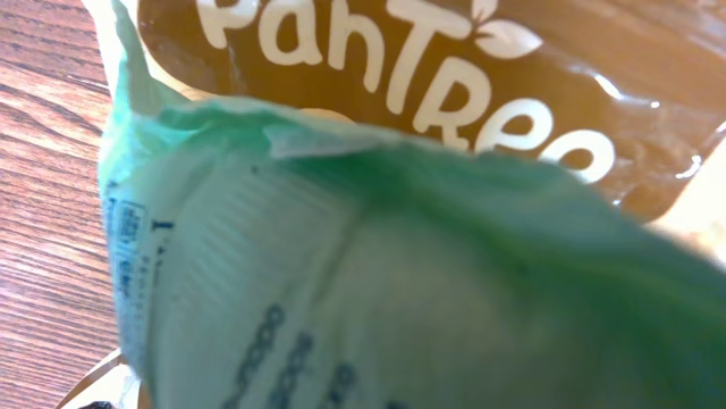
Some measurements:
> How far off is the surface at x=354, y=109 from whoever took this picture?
Estimated at 4.6 in.
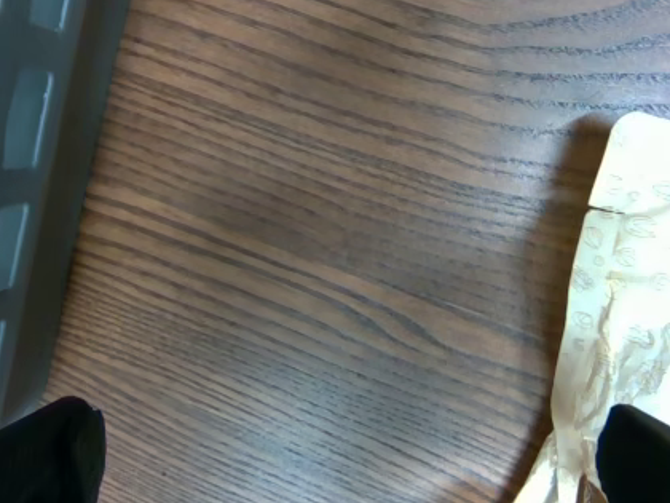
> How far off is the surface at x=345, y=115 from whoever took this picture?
Estimated at 6.7 in.
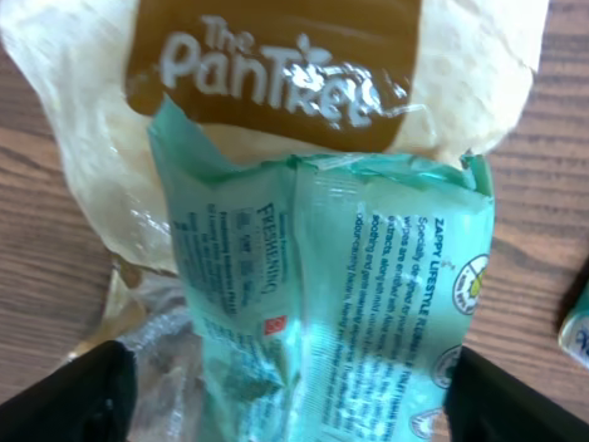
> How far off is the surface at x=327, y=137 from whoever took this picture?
Estimated at 5.9 in.
